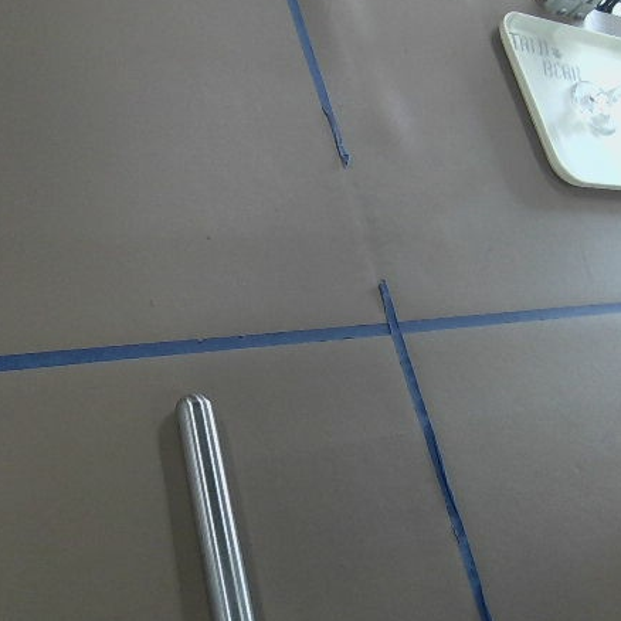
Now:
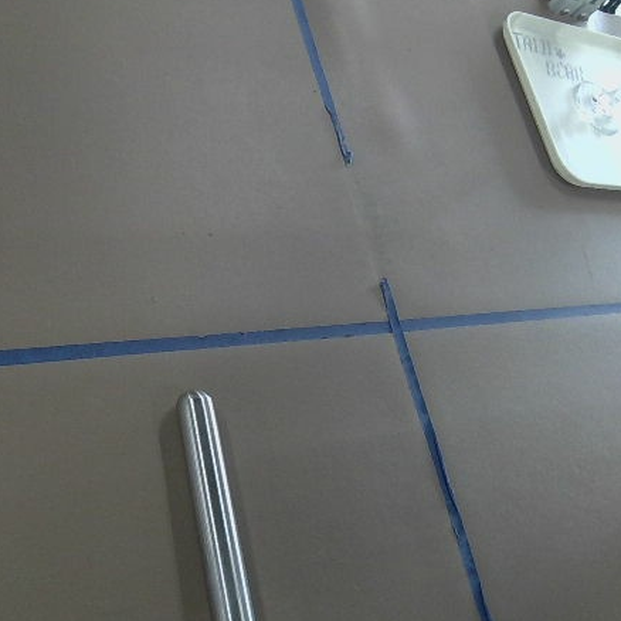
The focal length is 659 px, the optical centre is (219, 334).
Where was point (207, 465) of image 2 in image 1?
[207, 470]
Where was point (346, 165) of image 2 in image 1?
[344, 167]
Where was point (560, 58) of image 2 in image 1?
[557, 58]
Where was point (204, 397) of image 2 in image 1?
[203, 401]
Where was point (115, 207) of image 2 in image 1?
[113, 212]
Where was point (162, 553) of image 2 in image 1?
[162, 558]
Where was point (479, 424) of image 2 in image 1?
[479, 426]
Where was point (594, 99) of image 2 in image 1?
[592, 99]
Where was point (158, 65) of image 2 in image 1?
[155, 69]
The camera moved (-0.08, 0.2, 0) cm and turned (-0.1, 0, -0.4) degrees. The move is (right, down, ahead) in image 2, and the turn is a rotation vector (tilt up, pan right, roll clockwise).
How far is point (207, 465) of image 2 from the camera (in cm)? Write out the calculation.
Match in image 1: (207, 470)
Lens distortion: small
Without the rotation = (207, 470) rotated by (0.1, 0, 0.4) degrees = (206, 469)
Shift in y = 469 - 465 = 4 px, too small to triangulate
Estimated depth ~ 40.7 cm
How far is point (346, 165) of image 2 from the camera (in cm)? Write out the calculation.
Match in image 1: (344, 167)
Lens distortion: small
Without the rotation = (344, 167) rotated by (0.1, 0, 0.4) degrees = (345, 167)
Shift in y = 167 - 165 = 2 px, too small to triangulate
Estimated depth ~ 55.7 cm
